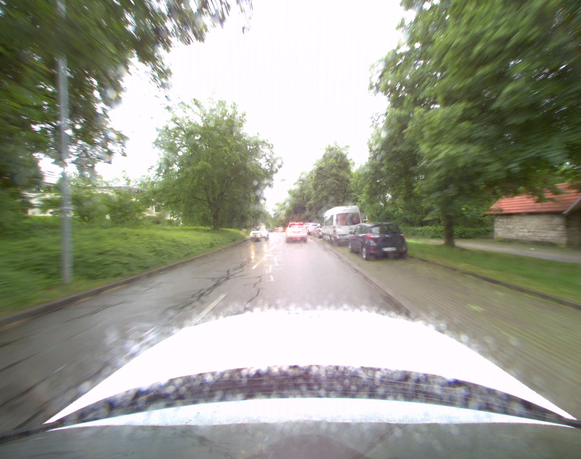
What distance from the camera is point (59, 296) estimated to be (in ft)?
18.4

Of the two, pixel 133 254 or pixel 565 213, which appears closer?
pixel 133 254

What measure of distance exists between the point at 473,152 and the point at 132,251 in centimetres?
1103

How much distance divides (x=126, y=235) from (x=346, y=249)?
10521 millimetres

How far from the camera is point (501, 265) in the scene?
6.52 meters

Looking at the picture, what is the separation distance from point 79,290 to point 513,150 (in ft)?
36.4

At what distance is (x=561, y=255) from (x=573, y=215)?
204 inches

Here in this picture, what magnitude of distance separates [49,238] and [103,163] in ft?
22.2

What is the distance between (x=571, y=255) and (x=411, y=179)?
9.18 m

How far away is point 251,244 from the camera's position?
1963cm

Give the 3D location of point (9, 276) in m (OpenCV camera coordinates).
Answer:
(-5.83, 0.95, 5.25)

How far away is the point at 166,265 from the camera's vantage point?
9.68 meters

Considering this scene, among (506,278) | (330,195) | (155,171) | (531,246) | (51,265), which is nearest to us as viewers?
(506,278)

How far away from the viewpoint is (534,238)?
16.8 metres

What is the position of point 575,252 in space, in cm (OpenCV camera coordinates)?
(1630, 132, 1274)

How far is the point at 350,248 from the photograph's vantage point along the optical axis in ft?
39.0

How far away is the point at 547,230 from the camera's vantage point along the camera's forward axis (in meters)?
15.9

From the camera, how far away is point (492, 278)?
535 centimetres

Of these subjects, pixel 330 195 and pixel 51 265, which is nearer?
pixel 51 265

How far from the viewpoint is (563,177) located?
29.3 feet

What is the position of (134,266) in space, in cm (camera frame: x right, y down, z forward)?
(-517, 121, 817)

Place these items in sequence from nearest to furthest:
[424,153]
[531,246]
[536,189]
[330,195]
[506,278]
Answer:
[506,278] < [424,153] < [536,189] < [531,246] < [330,195]

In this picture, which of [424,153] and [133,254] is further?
[133,254]
